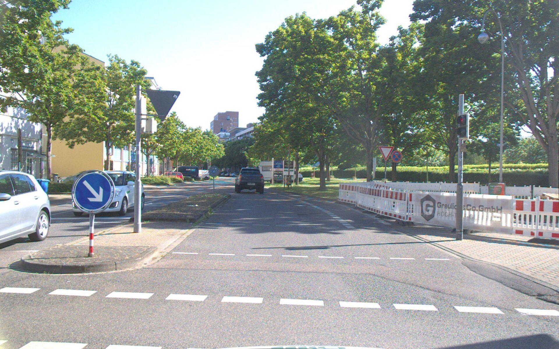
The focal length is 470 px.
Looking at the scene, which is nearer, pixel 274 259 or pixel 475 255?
pixel 274 259

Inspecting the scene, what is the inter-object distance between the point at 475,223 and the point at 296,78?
1716 centimetres

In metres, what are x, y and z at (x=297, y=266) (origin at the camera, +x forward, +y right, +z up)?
(7.67, 0.22, -1.47)

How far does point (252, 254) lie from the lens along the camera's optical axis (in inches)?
343

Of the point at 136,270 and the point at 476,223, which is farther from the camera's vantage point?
the point at 476,223

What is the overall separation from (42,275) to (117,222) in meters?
6.56

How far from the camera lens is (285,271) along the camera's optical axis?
292 inches

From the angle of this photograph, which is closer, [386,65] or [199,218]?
[199,218]

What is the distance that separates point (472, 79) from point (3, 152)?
114 ft

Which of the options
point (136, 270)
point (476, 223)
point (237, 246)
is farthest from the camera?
point (476, 223)

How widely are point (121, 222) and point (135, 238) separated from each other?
144 inches

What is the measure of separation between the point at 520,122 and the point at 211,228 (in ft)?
66.6

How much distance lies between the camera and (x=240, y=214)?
1660 cm

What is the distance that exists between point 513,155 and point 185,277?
72.8 meters

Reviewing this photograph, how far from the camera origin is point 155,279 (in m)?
6.42

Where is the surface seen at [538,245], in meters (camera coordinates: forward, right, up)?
(10.51, 5.69, -1.56)

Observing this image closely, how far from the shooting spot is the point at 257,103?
39.7m

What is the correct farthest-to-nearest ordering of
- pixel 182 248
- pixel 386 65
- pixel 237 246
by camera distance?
pixel 386 65 → pixel 237 246 → pixel 182 248

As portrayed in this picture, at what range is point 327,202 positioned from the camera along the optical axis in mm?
24976

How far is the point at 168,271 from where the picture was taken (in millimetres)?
6948

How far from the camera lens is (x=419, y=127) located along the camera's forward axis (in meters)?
45.2

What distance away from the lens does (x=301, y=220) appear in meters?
15.5

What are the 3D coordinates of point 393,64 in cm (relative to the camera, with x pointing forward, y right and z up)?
(2551, 592, 554)
